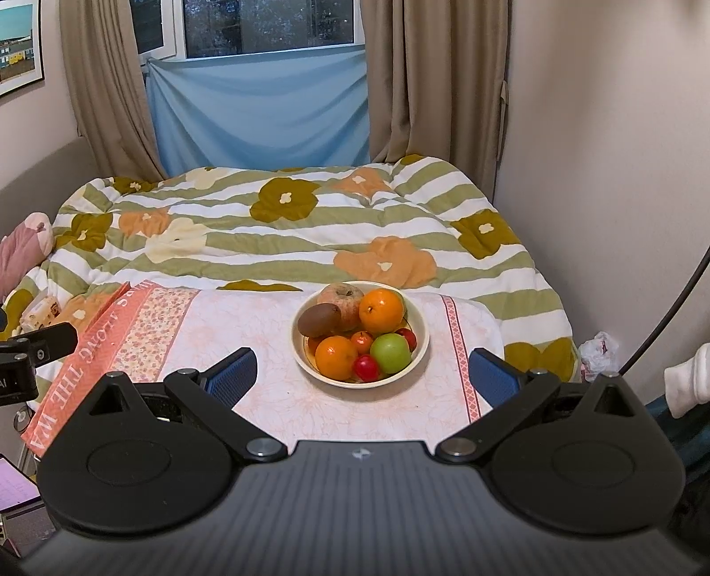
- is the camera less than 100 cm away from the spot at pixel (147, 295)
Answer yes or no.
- Yes.
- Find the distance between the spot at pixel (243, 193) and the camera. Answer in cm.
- 120 cm.
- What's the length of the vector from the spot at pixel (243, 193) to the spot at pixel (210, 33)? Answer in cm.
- 91 cm.
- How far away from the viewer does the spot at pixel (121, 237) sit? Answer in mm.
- 999 mm.
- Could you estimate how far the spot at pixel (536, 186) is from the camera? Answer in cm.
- 116 cm.
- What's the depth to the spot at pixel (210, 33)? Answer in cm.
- 118 cm.
